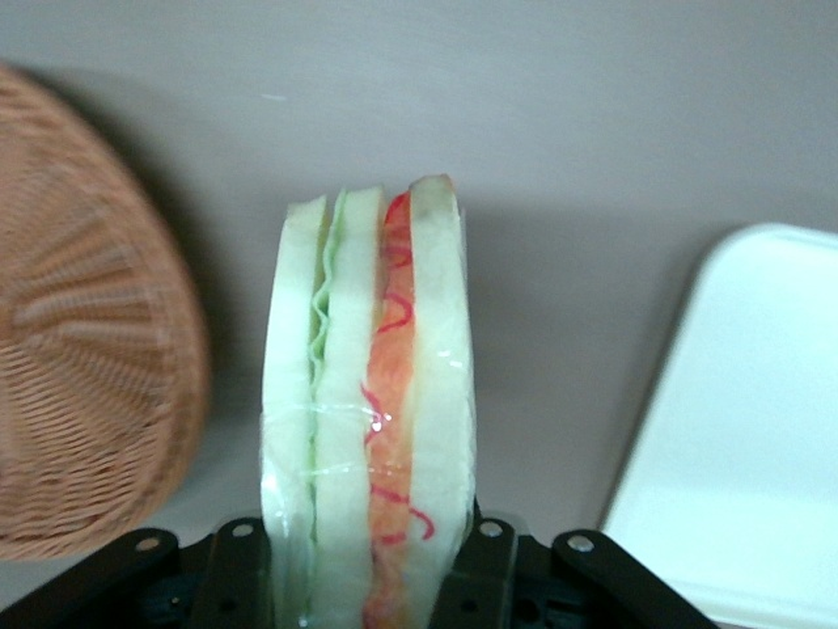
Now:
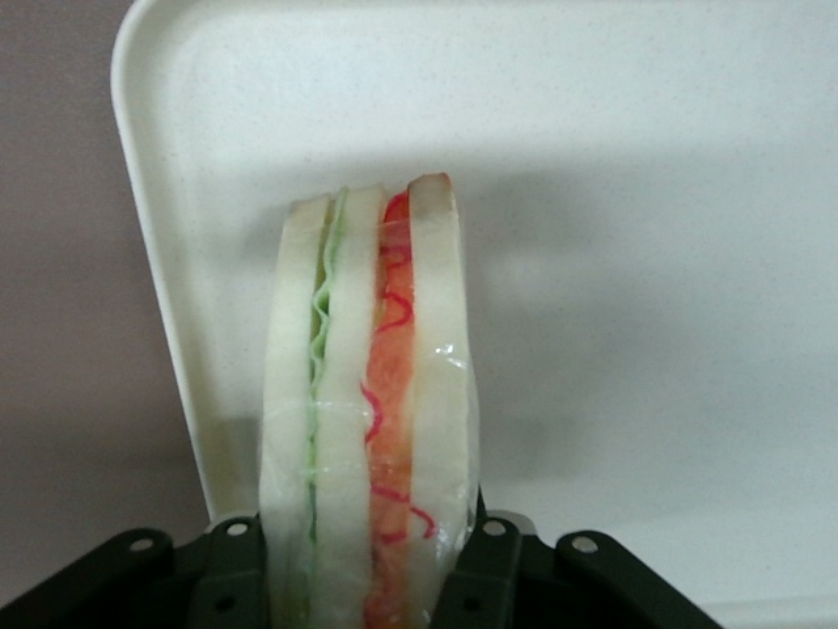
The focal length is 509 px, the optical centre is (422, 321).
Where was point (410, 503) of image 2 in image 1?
moved
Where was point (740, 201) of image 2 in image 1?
out of view
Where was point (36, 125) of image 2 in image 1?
[633, 258]
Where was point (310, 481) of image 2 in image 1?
moved
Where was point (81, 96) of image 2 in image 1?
[664, 250]
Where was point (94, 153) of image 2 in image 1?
[654, 277]
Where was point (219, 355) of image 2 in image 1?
[663, 392]
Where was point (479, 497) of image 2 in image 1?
on the gripper
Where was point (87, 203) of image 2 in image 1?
[635, 299]
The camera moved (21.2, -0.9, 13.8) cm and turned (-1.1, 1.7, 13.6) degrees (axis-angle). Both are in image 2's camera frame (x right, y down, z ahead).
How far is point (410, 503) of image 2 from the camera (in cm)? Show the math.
Same point in image 1: it moved, so can't triangulate
Estimated depth ≈ 10.3 cm
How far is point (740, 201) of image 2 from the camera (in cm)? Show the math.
Same point in image 1: out of view, so can't triangulate
Estimated depth ≈ 16.6 cm
